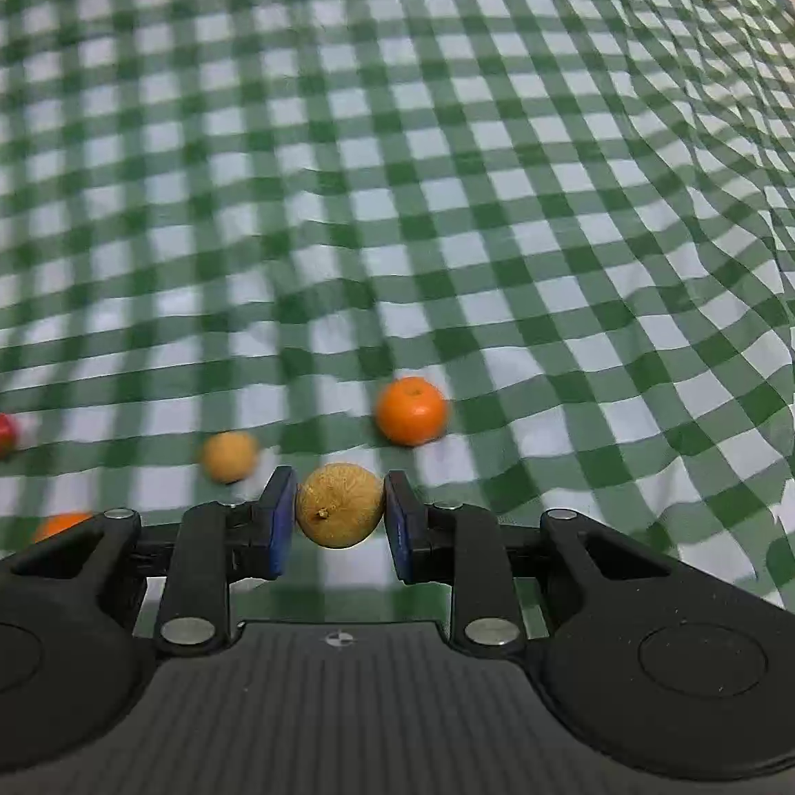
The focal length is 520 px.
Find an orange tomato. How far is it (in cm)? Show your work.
Pixel: (409, 416)
Edge pixels: (376, 405), (446, 417)
Apparent size = sqrt((446 - 376)^2 + (417 - 405)^2) = 71 px
Real size: about 3.9 cm
Distance from the camera = focal length * real size / apparent size = 520 * 3.9 / 71 = 28.6 cm
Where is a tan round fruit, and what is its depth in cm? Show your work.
Pixel: (340, 500)
Edge pixels: (339, 463), (339, 547)
Apparent size = 547 - 463 = 84 px
Real size: about 2.2 cm
Distance from the camera = focal length * real size / apparent size = 520 * 2.2 / 84 = 13.6 cm
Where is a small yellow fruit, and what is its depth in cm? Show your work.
Pixel: (229, 457)
Edge pixels: (229, 431), (229, 482)
Apparent size = 482 - 431 = 51 px
Real size: about 2.8 cm
Distance from the camera = focal length * real size / apparent size = 520 * 2.8 / 51 = 28.5 cm
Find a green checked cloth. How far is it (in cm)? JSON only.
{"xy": [145, 176], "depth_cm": 42.4}
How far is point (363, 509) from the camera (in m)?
0.12
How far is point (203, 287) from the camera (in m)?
0.40
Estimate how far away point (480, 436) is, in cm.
28.1
